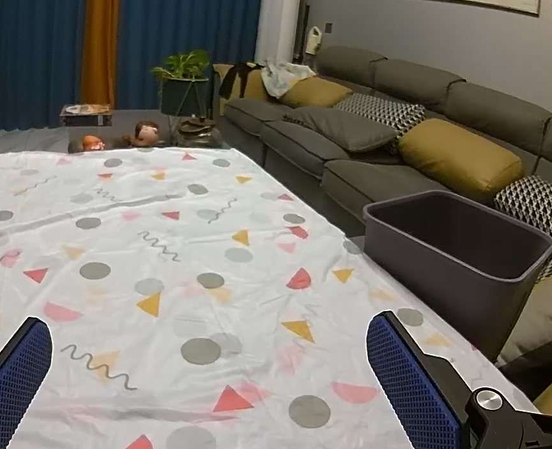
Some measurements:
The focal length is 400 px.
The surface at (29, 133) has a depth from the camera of 2.63 metres.
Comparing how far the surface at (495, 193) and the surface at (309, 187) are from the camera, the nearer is the surface at (495, 193).
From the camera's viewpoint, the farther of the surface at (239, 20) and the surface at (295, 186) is the surface at (239, 20).
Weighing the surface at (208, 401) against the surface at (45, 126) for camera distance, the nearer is the surface at (208, 401).
